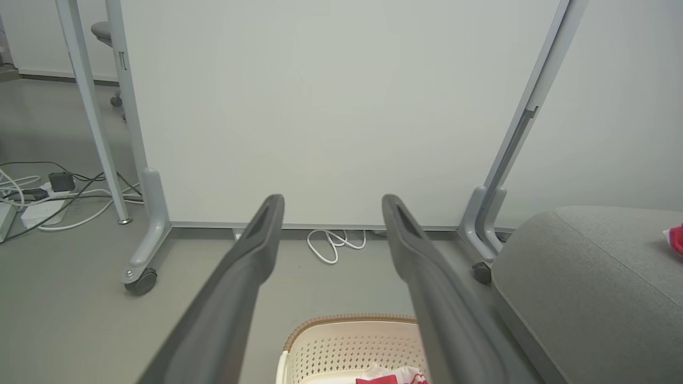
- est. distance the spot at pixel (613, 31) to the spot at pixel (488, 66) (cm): 35
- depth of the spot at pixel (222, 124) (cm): 61
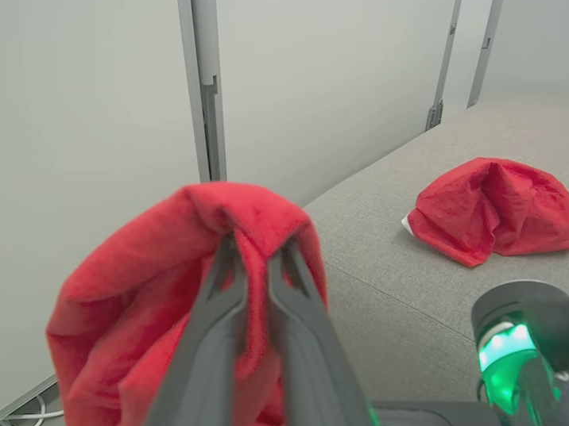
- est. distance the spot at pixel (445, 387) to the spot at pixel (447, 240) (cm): 17
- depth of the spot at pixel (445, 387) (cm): 41
